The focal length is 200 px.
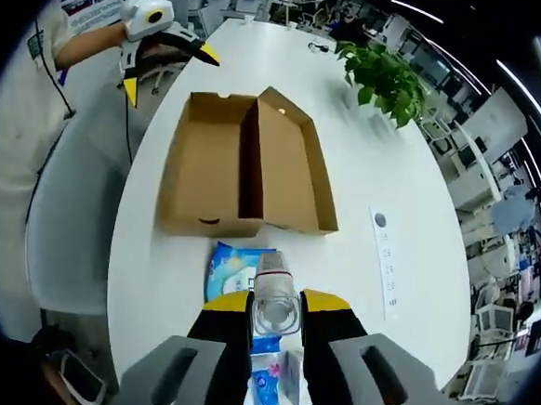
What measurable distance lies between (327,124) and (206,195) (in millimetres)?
422

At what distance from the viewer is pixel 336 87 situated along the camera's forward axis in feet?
2.309

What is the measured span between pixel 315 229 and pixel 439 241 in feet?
1.716

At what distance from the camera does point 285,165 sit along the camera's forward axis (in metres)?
0.365

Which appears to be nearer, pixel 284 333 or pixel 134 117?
pixel 284 333

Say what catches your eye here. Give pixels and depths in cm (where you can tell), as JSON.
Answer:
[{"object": "flat strip", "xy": [389, 280], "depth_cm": 37.4}, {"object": "potted plant", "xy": [384, 74], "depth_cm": 42.0}, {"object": "grey office chair", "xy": [67, 231]}, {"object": "clear plastic bottle", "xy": [276, 293]}, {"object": "box", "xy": [248, 163], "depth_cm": 39.0}]

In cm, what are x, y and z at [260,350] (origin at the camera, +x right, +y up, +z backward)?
(-1.7, -22.0, -23.1)

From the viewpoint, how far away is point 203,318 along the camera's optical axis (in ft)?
0.242

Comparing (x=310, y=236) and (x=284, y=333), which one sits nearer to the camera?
(x=284, y=333)

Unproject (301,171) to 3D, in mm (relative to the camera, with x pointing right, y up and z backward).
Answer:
(65, 65, -402)

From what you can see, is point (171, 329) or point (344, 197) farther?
point (344, 197)

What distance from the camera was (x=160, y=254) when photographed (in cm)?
29.5

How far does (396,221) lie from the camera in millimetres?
455

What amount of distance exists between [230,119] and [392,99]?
0.501m

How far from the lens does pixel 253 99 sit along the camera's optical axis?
1.291 ft

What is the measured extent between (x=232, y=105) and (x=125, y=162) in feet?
0.965

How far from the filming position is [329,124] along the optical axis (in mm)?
557

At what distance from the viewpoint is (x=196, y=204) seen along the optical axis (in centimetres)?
34.6
